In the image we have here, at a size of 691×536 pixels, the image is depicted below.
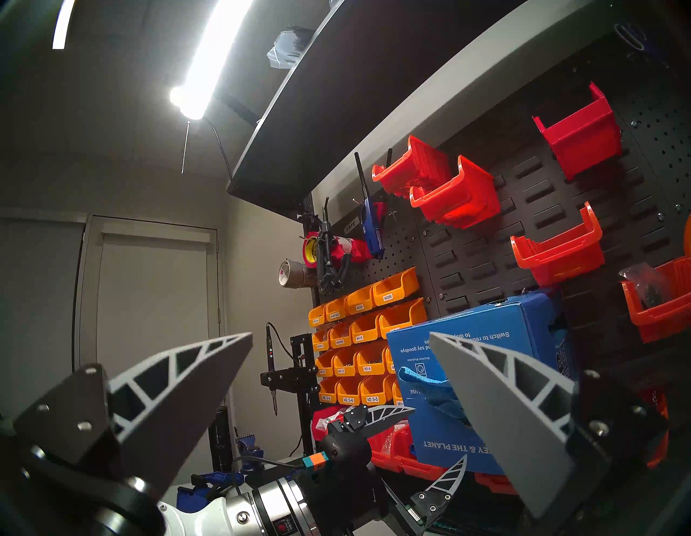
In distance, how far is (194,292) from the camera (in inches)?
85.31

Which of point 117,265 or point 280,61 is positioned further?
point 117,265

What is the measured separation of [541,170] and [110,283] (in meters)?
2.535

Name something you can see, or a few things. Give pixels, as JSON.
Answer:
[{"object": "towel", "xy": [423, 381]}]

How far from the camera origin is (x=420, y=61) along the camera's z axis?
557 millimetres

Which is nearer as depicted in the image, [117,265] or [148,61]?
[148,61]

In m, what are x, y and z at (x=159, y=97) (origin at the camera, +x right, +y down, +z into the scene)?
(-1.265, -1.173, 1.578)

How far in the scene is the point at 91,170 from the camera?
6.078 ft

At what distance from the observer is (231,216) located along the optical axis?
2.337 meters

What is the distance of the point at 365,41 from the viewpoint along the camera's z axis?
0.495 m

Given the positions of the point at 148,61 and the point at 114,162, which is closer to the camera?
the point at 148,61

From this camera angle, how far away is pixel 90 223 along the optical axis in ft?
5.830

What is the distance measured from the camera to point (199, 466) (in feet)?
5.611

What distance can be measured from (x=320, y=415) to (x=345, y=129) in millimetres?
800

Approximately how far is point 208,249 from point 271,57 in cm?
212.7

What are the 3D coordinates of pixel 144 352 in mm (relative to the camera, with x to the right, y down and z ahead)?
(-1462, 648, 1770)

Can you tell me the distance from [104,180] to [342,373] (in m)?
2.567

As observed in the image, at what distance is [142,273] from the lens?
6.385 feet
